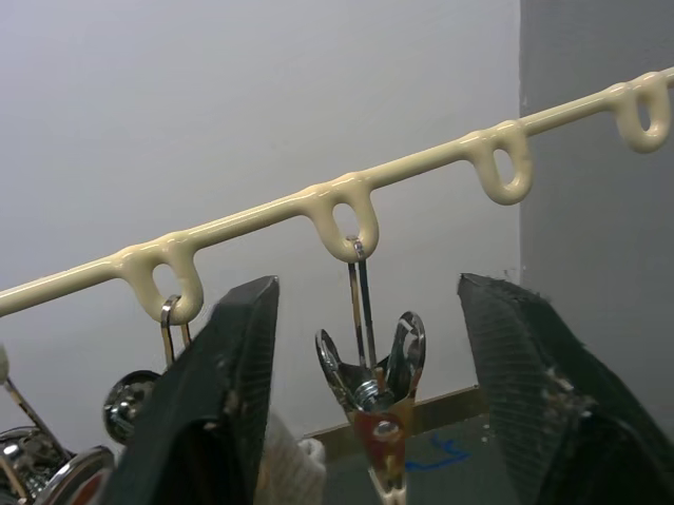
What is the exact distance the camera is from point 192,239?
118mm

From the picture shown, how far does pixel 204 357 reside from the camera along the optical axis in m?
0.068

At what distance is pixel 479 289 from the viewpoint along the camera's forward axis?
0.308 ft

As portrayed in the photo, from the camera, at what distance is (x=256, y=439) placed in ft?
0.238

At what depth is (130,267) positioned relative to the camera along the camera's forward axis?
11.2 cm

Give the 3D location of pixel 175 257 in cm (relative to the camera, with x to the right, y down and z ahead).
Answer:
(-4.5, 0.1, 11.6)

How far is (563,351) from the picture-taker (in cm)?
6.8

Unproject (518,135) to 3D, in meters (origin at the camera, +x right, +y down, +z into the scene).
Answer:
(0.056, -0.036, 0.127)

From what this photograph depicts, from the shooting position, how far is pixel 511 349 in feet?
0.251

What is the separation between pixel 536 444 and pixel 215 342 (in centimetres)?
5.6

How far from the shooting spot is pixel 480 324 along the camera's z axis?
0.093 meters

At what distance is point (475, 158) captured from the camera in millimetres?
129

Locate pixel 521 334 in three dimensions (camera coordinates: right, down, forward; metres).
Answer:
(0.032, 0.014, 0.072)
